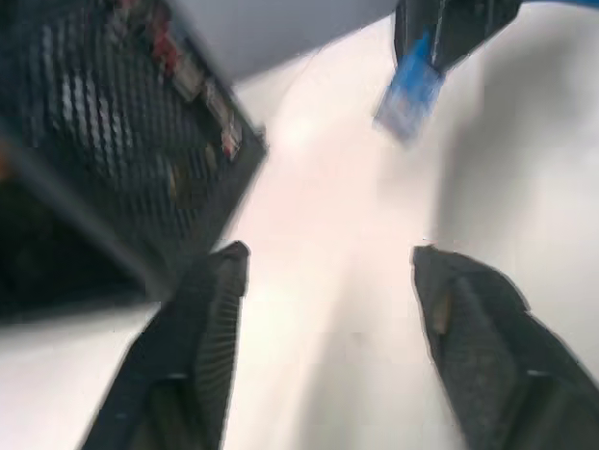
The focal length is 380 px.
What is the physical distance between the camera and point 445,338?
7.9 centimetres

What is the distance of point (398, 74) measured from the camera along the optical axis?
0.347 ft

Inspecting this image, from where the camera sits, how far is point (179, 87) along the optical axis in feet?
0.89

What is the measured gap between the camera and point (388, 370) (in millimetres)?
140

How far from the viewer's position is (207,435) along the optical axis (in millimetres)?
67

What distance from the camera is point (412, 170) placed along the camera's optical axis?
22.1 cm

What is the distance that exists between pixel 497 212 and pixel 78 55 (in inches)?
8.98

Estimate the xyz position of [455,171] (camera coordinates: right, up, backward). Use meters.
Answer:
(0.083, 0.029, -0.202)

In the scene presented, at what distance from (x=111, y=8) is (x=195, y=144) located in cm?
9.5

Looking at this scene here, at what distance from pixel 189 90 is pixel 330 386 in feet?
0.75

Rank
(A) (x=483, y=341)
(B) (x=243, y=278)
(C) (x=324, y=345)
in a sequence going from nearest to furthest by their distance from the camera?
(A) (x=483, y=341)
(B) (x=243, y=278)
(C) (x=324, y=345)

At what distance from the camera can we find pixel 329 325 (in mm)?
167

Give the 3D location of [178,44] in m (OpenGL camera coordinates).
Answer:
(-0.089, 0.133, -0.277)

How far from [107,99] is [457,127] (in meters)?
0.21

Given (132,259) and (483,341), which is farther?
(132,259)

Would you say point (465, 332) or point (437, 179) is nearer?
point (465, 332)

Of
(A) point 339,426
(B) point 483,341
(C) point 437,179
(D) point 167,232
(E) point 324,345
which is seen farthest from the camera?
(D) point 167,232

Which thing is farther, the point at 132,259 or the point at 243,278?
the point at 132,259

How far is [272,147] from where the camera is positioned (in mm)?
362

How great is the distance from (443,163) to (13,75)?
0.715 feet

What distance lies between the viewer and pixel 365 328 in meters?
0.16

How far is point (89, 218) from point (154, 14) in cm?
15.5

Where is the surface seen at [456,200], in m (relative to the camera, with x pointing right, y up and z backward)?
(0.077, 0.012, -0.186)
